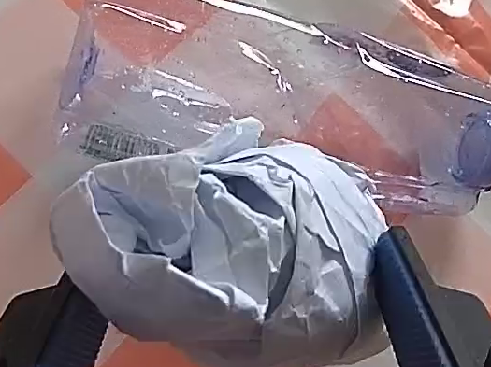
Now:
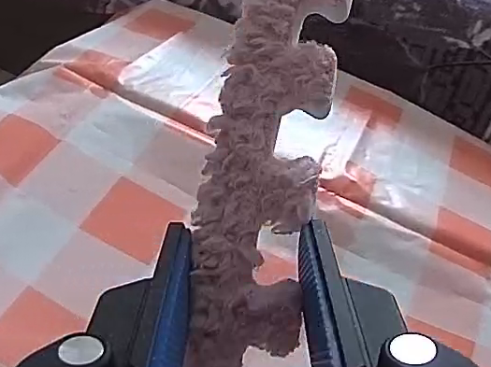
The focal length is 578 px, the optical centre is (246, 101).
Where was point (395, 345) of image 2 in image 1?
on the gripper
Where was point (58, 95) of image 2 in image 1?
out of view
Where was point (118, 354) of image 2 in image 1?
on the gripper
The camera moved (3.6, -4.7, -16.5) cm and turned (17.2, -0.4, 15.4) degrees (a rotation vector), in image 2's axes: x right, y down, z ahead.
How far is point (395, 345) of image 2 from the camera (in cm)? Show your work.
Same point in image 1: it moves with the camera, so can't triangulate
Depth by eye ≈ 7.8 cm
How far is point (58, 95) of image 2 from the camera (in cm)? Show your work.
Same point in image 1: out of view, so can't triangulate
Depth by eye ≈ 46.9 cm
